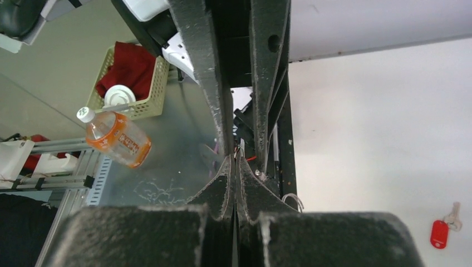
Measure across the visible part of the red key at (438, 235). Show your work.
Real size ≈ 4.7 cm
Edges: (437, 248), (441, 221)
Size in pixels = √((441 - 437)² + (248 - 221)²) = 27 px
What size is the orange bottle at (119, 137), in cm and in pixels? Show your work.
Real size ≈ 19.0 cm
Edges: (77, 112), (147, 154)
Size in pixels = √((147 - 77)² + (154 - 112)²) = 82 px
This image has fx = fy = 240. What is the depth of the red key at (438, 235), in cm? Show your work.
Depth = focal length × real size / size in pixels = 240 × 4.7 / 27 = 41.8 cm
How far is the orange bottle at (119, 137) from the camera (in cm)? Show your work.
Depth = focal length × real size / size in pixels = 240 × 19.0 / 82 = 55.6 cm
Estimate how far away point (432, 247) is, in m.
0.410
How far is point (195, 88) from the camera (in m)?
0.736
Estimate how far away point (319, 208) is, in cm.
48.6
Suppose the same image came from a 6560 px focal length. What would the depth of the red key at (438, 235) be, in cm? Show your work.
Depth = focal length × real size / size in pixels = 6560 × 4.7 / 27 = 1141.9 cm
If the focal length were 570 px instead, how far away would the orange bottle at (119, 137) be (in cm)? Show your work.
Depth = focal length × real size / size in pixels = 570 × 19.0 / 82 = 132.1 cm
